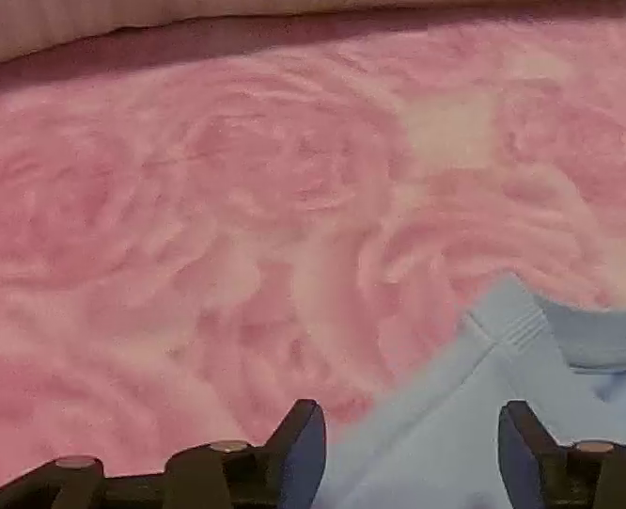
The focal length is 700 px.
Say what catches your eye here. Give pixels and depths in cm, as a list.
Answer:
- blue shirt (601, 412): 22.6 cm
- pink bed (70, 248): 28.2 cm

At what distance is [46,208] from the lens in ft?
0.97

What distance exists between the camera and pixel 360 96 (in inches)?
13.79

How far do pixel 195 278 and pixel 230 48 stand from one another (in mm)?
150

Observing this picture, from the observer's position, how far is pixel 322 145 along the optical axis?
0.33 m

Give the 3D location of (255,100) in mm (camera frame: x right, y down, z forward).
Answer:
(-29, -75, 343)

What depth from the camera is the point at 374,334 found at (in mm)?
265

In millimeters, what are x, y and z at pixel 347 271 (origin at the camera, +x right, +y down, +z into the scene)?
(14, 7, 283)

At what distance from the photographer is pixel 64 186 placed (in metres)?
0.30

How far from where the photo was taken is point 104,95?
34.0 cm

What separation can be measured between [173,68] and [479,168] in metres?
0.17

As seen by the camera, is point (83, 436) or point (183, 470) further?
point (83, 436)

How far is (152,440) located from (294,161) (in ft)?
0.47

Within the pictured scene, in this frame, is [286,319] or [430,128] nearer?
[286,319]

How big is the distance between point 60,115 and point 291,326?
0.16 metres

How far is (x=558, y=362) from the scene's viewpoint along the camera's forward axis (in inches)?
8.46

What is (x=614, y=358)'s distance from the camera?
250mm

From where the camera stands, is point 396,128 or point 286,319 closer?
point 286,319
